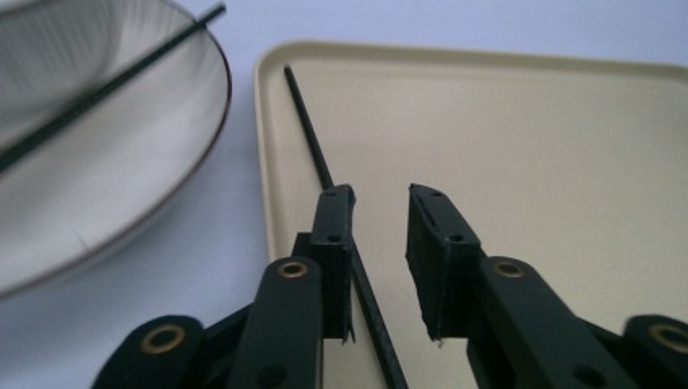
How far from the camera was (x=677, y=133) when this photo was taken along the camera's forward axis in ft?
0.821

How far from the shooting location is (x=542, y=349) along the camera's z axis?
50 mm

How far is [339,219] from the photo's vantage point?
0.084 meters

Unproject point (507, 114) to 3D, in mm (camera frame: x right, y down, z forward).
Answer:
(106, -51, 224)

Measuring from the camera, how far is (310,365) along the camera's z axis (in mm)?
48

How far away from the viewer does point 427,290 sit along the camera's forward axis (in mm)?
84

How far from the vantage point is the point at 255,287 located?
0.132 meters

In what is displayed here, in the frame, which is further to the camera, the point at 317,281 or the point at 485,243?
the point at 485,243

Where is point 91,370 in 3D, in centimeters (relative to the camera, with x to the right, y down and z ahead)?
(-7.7, 5.4, 10.7)

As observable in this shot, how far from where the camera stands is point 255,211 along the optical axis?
0.151m

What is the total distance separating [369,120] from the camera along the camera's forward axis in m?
0.195

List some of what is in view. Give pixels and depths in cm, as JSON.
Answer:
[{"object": "black chopstick", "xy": [320, 159], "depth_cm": 16.9}]

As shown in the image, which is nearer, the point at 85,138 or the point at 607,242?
the point at 85,138

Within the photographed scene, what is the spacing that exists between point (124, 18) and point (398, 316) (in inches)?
7.47

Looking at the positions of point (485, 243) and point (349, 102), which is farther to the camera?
point (349, 102)

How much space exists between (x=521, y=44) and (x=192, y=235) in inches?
11.54

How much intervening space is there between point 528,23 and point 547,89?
0.106 m

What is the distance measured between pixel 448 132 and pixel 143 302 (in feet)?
0.559
